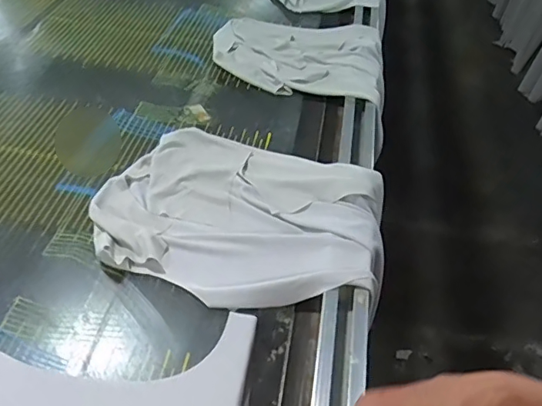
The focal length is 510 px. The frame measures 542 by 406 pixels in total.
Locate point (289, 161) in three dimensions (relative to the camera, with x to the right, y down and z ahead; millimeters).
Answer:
(27, -59, 723)

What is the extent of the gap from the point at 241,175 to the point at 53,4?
2.159ft

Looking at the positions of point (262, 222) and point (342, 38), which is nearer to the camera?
point (262, 222)

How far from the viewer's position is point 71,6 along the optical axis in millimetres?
1048

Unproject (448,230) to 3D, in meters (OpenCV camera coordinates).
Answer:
(0.626, 0.096, 1.786)

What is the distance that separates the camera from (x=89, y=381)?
500 millimetres

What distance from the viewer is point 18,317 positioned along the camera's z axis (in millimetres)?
544

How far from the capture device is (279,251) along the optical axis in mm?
620

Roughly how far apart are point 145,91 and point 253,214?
332 mm

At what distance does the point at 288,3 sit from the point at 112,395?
88.8cm

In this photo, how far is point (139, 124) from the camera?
78.7cm

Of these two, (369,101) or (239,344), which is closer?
(239,344)

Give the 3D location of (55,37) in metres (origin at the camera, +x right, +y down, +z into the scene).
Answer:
(-0.416, -0.319, 0.974)

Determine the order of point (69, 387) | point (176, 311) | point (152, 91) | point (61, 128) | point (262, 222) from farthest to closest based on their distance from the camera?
point (152, 91) → point (61, 128) → point (262, 222) → point (176, 311) → point (69, 387)

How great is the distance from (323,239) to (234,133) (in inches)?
9.97

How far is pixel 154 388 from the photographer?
50.1 cm

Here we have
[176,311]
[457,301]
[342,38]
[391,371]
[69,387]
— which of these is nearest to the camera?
[69,387]

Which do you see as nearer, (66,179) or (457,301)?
(66,179)

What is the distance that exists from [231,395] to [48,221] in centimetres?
32.7

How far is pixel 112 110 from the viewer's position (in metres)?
0.799

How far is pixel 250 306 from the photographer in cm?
57.2

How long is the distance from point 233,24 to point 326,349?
71.0 cm

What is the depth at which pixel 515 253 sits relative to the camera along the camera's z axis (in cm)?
173.3
